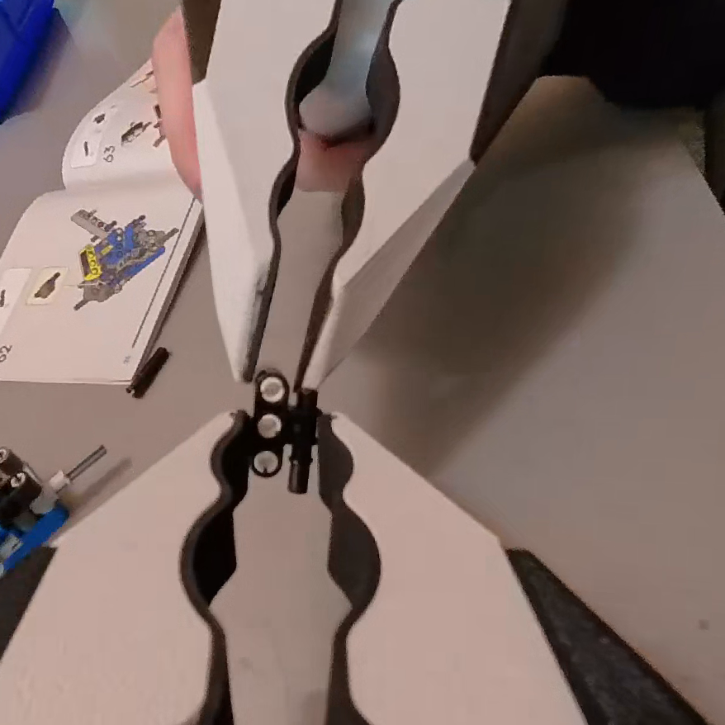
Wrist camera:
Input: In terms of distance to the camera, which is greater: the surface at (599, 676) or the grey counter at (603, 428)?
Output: the grey counter at (603, 428)
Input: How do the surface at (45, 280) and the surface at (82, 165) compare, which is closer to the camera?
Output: the surface at (45, 280)
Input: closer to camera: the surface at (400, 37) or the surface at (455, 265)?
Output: the surface at (400, 37)
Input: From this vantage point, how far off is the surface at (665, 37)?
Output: approx. 0.266 meters
